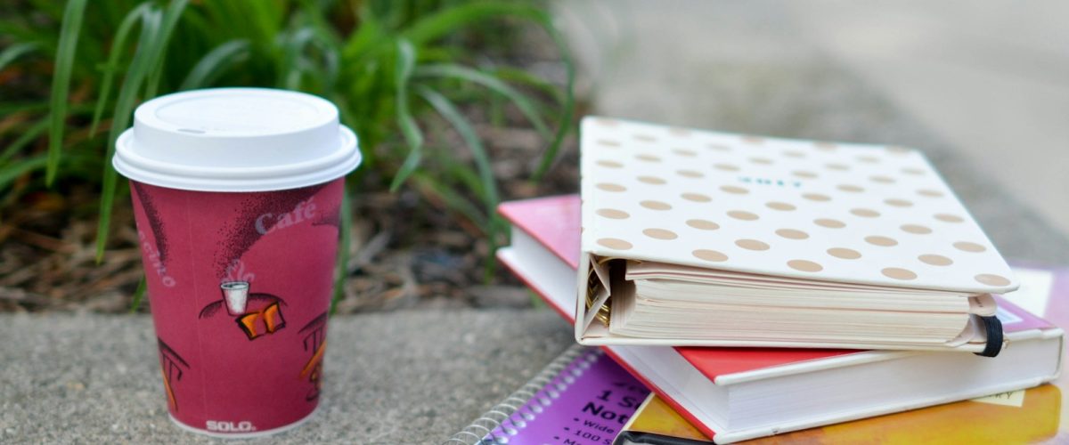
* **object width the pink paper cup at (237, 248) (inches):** 2.9
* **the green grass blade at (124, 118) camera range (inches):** 24.0
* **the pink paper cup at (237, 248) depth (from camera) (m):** 0.534
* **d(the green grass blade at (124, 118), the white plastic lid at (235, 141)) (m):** 0.116
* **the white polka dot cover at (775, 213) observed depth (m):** 0.582
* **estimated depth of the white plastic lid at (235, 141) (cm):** 51.5
